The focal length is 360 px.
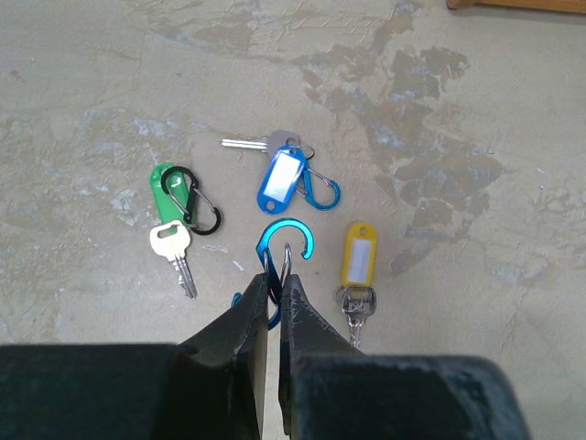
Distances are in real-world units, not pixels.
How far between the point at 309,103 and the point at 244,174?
69 millimetres

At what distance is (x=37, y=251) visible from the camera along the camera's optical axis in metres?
0.23

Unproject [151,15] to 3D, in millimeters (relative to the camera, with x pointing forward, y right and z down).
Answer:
(248, -103, -146)

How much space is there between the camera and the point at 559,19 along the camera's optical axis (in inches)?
10.86

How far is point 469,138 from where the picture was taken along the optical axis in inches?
10.34

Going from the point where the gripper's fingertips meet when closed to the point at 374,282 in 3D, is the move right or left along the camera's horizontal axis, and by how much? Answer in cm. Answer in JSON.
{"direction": "right", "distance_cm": 6.1}

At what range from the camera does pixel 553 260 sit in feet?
0.86

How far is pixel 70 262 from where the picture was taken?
0.757 feet

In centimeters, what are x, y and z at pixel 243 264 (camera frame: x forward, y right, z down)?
(24.1, -3.7, 2.8)

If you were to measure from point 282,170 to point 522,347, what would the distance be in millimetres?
214

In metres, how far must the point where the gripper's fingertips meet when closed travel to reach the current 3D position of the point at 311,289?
0.10

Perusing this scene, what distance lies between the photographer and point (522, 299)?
10.14 inches

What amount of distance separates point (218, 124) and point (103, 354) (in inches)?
9.14

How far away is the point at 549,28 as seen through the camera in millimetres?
275

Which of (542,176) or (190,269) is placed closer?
(190,269)

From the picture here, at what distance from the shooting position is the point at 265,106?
25.0 centimetres

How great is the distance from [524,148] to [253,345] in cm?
27.5

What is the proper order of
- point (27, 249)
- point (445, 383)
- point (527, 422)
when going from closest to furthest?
point (445, 383)
point (27, 249)
point (527, 422)

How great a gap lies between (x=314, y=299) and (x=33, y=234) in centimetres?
19.0

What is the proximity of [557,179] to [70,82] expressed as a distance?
0.36 metres

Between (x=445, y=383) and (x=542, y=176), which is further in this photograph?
(x=542, y=176)

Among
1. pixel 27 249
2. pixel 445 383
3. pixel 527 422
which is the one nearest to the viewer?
pixel 445 383

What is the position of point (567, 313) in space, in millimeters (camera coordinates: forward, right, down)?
(260, 199, 66)

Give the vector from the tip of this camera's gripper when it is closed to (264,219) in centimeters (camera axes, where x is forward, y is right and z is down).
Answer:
(9.6, -1.5, -2.7)

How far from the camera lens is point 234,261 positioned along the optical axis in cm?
24.1

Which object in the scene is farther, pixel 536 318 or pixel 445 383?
pixel 536 318

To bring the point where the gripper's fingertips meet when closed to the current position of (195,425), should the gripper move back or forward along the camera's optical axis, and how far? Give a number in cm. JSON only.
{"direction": "back", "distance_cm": 10.7}
